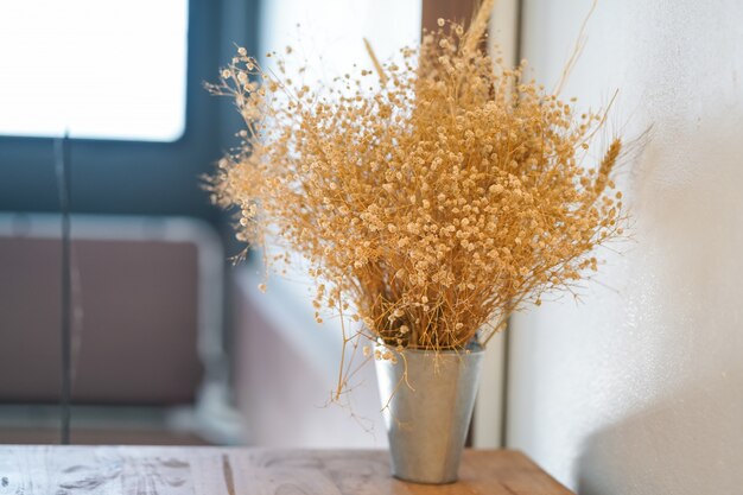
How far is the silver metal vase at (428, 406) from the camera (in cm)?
113.6
